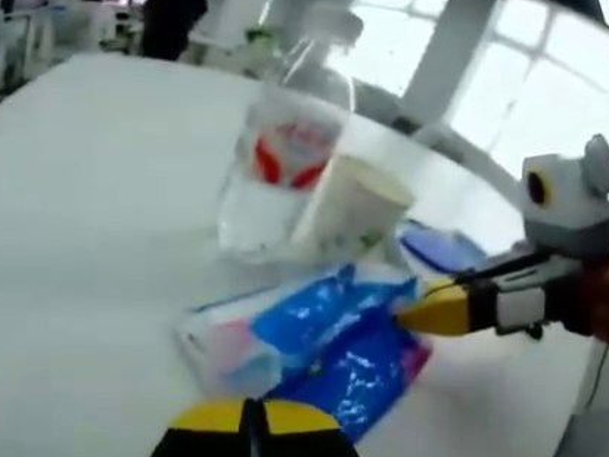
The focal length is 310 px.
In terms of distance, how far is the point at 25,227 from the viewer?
5.74 inches

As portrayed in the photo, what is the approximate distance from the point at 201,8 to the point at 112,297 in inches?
107.78

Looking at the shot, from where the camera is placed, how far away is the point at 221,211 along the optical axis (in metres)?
0.21

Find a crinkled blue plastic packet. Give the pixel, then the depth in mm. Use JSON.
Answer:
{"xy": [320, 347], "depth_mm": 150}

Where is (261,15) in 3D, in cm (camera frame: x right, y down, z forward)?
(-57.4, -388.1, 468.3)

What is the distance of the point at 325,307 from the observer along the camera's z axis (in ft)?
0.57

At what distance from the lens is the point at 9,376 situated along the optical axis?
0.08 meters

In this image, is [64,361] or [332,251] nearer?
[64,361]

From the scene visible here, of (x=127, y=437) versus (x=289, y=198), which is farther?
(x=289, y=198)

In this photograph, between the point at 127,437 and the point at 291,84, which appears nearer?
the point at 127,437

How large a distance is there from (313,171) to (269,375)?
116 mm

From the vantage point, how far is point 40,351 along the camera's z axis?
97 millimetres

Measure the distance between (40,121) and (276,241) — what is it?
0.33 m

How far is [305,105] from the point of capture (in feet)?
0.52

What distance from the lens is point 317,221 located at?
243mm

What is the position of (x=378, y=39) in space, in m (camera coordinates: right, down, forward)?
(1.060, -2.491, 3.508)

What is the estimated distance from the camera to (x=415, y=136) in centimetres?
150.2

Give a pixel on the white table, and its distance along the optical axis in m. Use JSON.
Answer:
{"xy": [18, 288], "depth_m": 0.114}

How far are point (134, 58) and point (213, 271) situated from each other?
0.93 m
